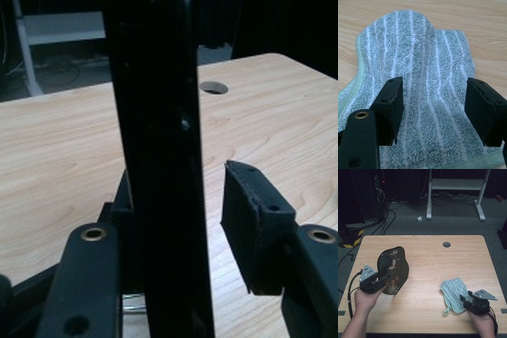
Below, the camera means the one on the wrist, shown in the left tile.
Operator: how far away is the spot at 221,318 from the camera in this shot
Answer in a sentence.
Robot: Looking through the camera, the spot at 221,318 is about 0.229 m away.
Operator: For the spot at 107,275 and the spot at 231,73, whose distance to the camera is larger? Answer in a sentence.
Robot: Comparing the spot at 231,73 and the spot at 107,275, the more distant object is the spot at 231,73.
Operator: which one closer to camera, the spot at 252,299 or the dark slab at 160,175? Answer in a sentence.
Robot: Of the spot at 252,299 and the dark slab at 160,175, the shallower in depth is the dark slab at 160,175.
